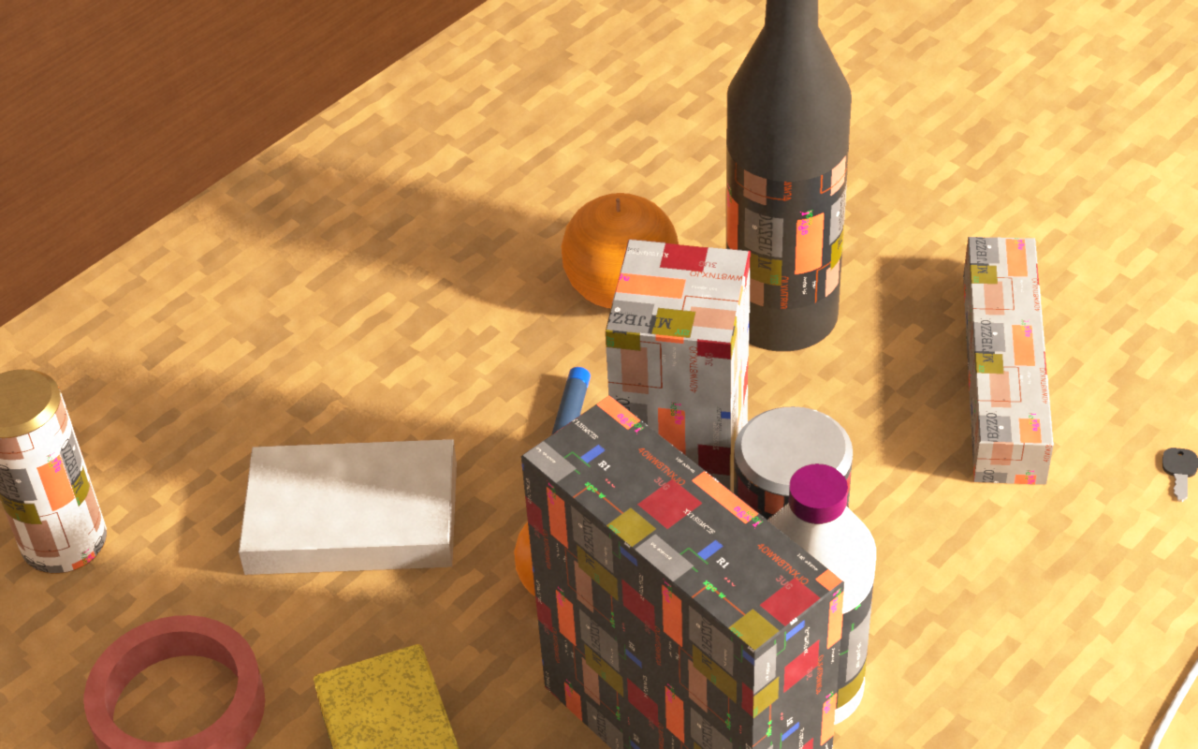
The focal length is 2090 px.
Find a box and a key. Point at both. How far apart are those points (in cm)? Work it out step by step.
Box: pixel (1006, 362), depth ~ 131.7 cm
Key: pixel (1180, 469), depth ~ 129.8 cm
Gap in the image plane ~ 12.3 cm
Depth gap = 131.7 - 129.8 = 1.9 cm
Distance = sqrt(gap in the image plane**2 + depth gap**2) = sqrt(12.3**2 + 1.9**2) = 12.4 cm
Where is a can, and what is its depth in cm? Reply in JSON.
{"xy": [45, 477], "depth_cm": 121.5}
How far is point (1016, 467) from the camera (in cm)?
128.7
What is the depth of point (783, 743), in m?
1.054
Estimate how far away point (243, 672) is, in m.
1.196
